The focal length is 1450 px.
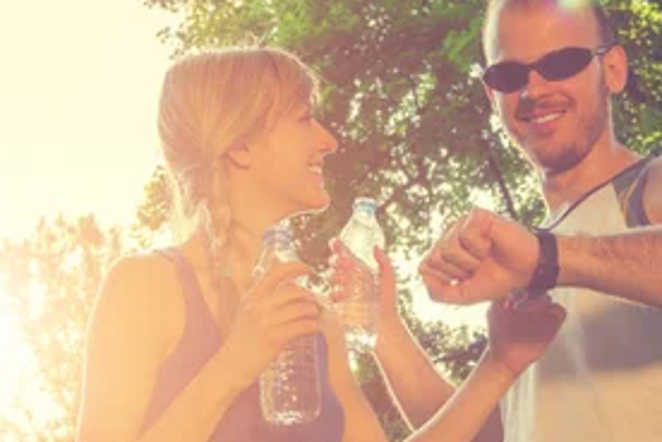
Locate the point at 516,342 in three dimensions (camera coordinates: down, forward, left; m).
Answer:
(0.29, 3.48, -0.44)

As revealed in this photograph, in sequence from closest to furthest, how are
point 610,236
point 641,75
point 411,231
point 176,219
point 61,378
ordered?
point 610,236 < point 176,219 < point 641,75 < point 411,231 < point 61,378

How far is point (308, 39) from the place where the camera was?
15453mm

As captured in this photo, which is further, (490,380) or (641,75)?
(641,75)

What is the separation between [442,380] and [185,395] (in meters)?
1.39

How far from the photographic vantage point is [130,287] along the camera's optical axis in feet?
10.2

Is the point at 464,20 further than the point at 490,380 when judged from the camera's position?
Yes

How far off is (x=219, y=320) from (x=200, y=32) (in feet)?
48.2

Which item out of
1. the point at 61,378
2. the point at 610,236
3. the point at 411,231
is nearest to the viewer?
the point at 610,236

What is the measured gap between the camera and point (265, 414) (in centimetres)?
313

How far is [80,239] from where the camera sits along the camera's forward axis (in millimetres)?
35962

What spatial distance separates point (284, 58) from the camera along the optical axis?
3481 mm

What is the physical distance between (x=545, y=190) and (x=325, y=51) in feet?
38.5

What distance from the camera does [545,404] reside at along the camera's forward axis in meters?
3.62

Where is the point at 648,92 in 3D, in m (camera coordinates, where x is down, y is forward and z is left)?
(-1.27, 14.42, -3.13)

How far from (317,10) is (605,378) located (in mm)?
12369

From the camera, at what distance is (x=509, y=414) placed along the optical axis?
3.86m

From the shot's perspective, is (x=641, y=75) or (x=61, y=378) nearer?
(x=641, y=75)

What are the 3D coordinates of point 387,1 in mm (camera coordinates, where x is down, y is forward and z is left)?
(-2310, 15273, -592)

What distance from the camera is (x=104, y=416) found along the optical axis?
118 inches

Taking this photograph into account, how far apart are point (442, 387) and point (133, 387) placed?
1349 mm

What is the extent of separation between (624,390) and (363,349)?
95cm

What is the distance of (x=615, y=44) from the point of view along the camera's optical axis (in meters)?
3.87
